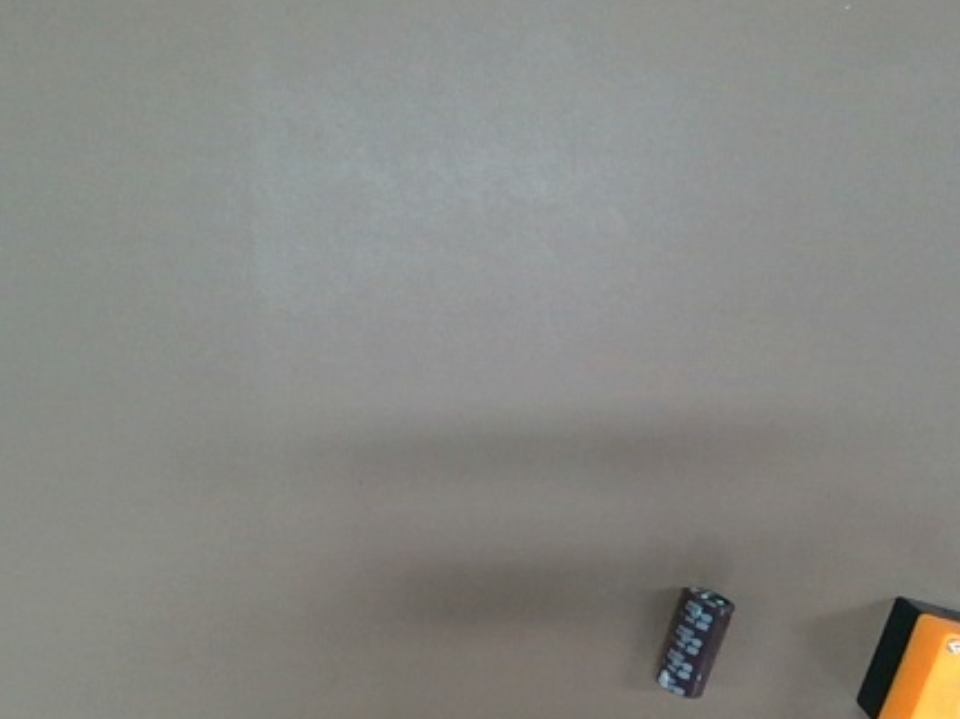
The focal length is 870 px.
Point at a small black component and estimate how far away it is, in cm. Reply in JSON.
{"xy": [704, 612], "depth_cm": 51.8}
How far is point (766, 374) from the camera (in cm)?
50.8
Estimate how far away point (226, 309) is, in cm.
49.4
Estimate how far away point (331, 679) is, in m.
0.55
